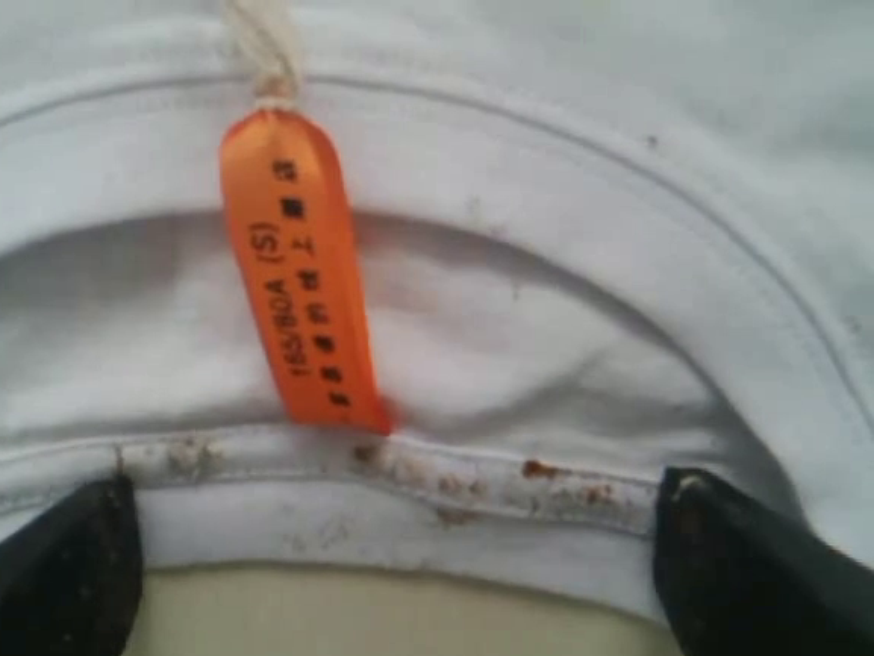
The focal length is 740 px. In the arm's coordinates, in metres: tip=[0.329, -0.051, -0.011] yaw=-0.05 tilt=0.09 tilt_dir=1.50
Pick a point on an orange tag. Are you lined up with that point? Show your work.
Orange tag: at (300, 271)
Going straight down, the gripper lands at: (396, 520)
Error right in the image ≈ -0.013 m
Error up in the image ≈ 0.044 m
Image right, in the arm's axes = (cos(yaw), sin(yaw)) = (cos(-0.05), sin(-0.05)) = (0.999, -0.050)
Image up, in the arm's axes = (-sin(yaw), cos(yaw)) = (0.050, 0.999)
Move = error right * image right + error up * image up = -0.013 * (0.999, -0.050) + 0.044 * (0.050, 0.999) = (-0.011, 0.045) m
Target = tip + move = (0.329, -0.051) + (-0.011, 0.045) = (0.318, -0.006) m
Distance to move = sqrt((-0.011)^2 + 0.045^2) = 0.046 m
Lined up (within 0.02 m)? 0.046 >= 0.02, so no
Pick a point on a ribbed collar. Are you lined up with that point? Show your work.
Ribbed collar: at (406, 523)
Going straight down, the gripper lands at: (396, 520)
Error right in the image ≈ 0.002 m
Error up in the image ≈ 0.000 m
Image right, in the arm's axes = (cos(yaw), sin(yaw)) = (cos(-0.05), sin(-0.05)) = (0.999, -0.050)
Image up, in the arm's axes = (-sin(yaw), cos(yaw)) = (0.050, 0.999)
Move = error right * image right + error up * image up = 0.002 * (0.999, -0.050) + 0.000 * (0.050, 0.999) = (0.002, 0.000) m
Target = tip + move = (0.329, -0.051) + (0.002, 0.000) = (0.331, -0.051) m
Distance to move = sqrt(0.002^2 + 0.000^2) = 0.002 m
Lined up (within 0.02 m)? 0.002 < 0.02, so yes
